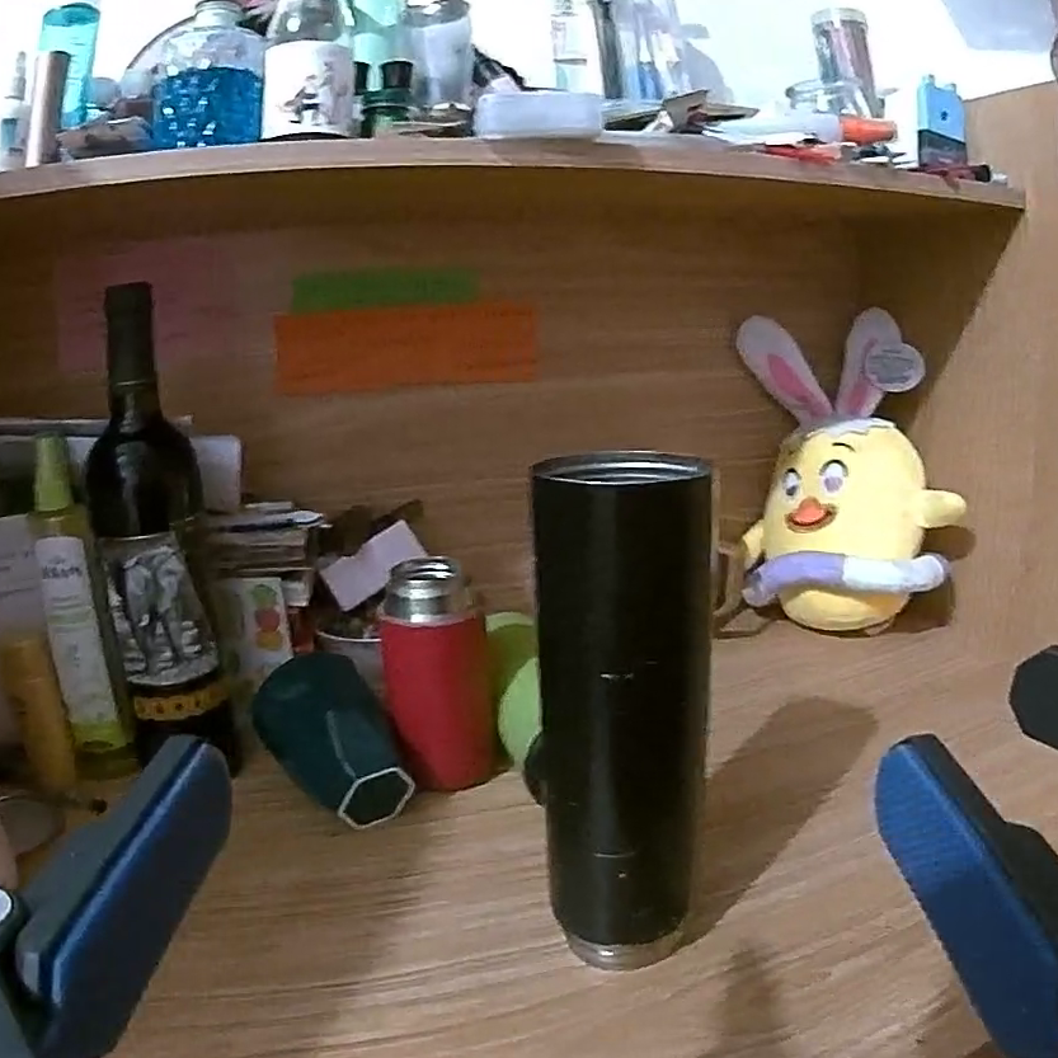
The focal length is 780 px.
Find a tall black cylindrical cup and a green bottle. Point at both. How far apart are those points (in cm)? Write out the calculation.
Tall black cylindrical cup: pixel (621, 522), depth ≈ 24.1 cm
Green bottle: pixel (71, 579), depth ≈ 39.7 cm
Difference in the image plane ≈ 30.7 cm
Depth difference = 39.7 - 24.1 = 15.6 cm
Total distance = √(difference in the image plane² + depth difference²) = √(30.7² + 15.6²) = 34.4 cm
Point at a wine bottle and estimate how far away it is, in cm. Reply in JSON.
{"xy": [311, 70], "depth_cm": 35.6}
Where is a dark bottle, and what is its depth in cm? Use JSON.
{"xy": [142, 476], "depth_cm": 38.2}
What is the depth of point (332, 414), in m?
0.59
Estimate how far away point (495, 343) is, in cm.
61.5
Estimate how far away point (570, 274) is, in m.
0.62
